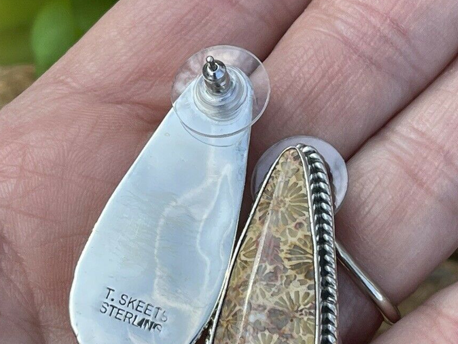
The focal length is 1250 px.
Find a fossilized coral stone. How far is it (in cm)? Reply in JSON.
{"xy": [268, 316], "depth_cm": 15.7}
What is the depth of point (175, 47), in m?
0.18
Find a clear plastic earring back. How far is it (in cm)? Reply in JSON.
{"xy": [220, 93], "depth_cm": 16.4}
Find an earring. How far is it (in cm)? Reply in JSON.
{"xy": [277, 320], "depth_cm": 15.7}
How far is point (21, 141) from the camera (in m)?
0.17
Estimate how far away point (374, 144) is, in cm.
17.3
